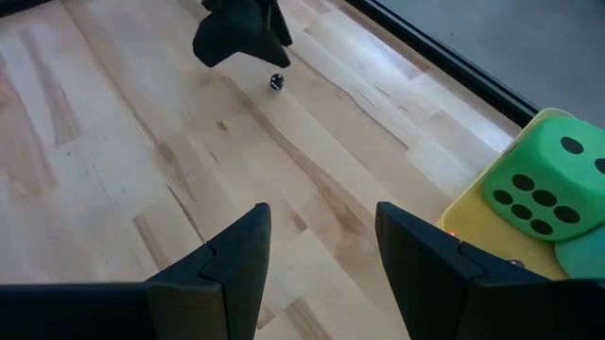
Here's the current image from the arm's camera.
In the gripper's forward direction, the gap from the tips to the small black die at (278, 78) measures 29.1 cm.
In the gripper's forward direction, the gap from the tips to the teal die at (543, 189) measures 12.9 cm.
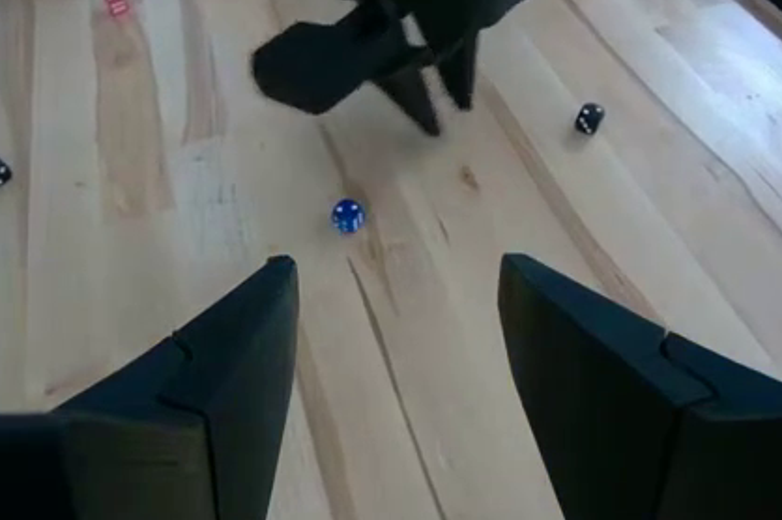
In the gripper's forward direction, the gap from the tips to the blue die measures 22.3 cm.
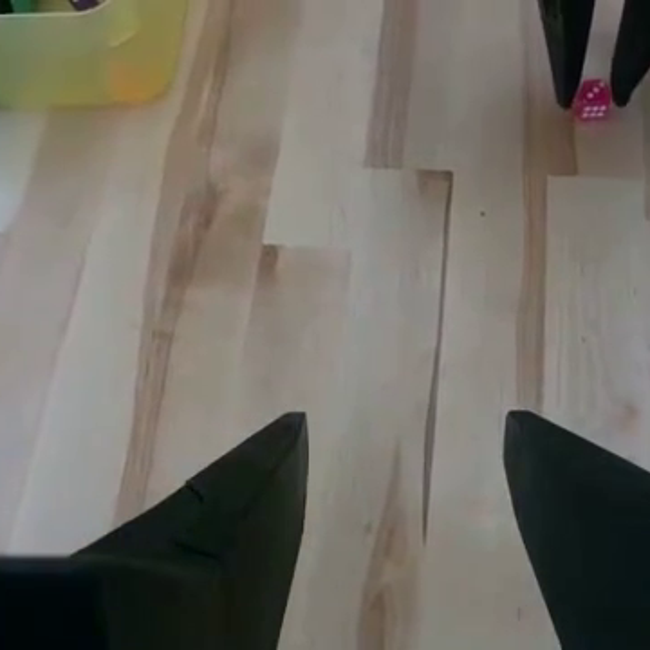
In the gripper's forward direction, the gap from the tips to the small red cube measures 20.0 cm.
